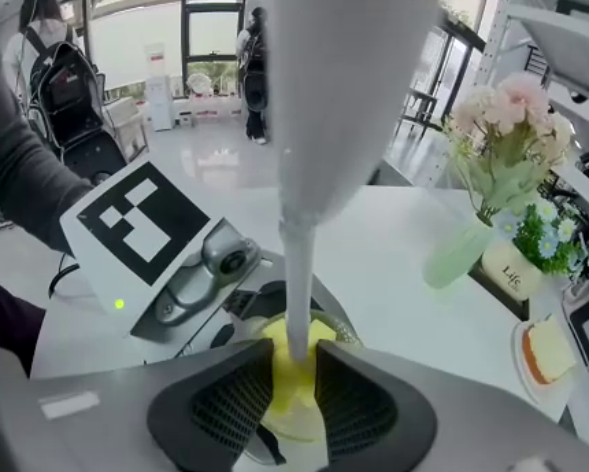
[request] How much distance separates the camera from the spot at (152, 321)? Round it. Reply in plain English.
[reply] The distance between the camera and the spot at (152, 321) comes out to 10 cm.
[request] Please determine how far apart the spot at (399, 270) and the spot at (208, 291) are. Round it. Reply in plain English.
[reply] The actual distance between the spot at (399, 270) and the spot at (208, 291) is close to 28 cm.
[request] Report the point-to-point distance between the spot at (152, 321) and the spot at (188, 87). Round it. Reply in plain English.
[reply] The Euclidean distance from the spot at (152, 321) to the spot at (188, 87) measures 388 cm.
[request] Distance of the spot at (451, 202) from the lens? Round it. Reply in plain English.
[reply] Looking through the camera, the spot at (451, 202) is about 50 cm away.
[request] How far off is the spot at (399, 270) from whoever took this picture? Round it. Reply in plain English.
[reply] The spot at (399, 270) is at a depth of 29 cm.
[request] Distance from the spot at (191, 99) to the spot at (451, 202)? Round it. Reply in plain English.
[reply] Straight-line distance, the spot at (451, 202) to the spot at (191, 99): 367 cm.
